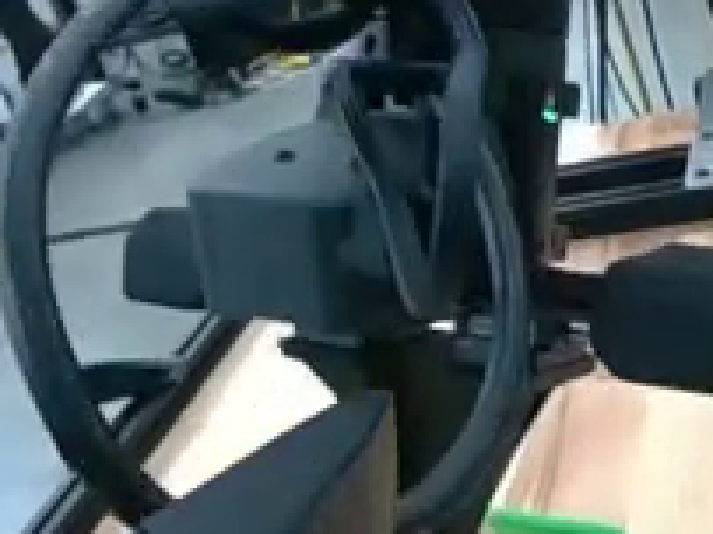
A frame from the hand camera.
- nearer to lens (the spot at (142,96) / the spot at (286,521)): The spot at (286,521)
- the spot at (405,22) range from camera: 26.4 centimetres
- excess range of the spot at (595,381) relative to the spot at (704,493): 9.4 centimetres
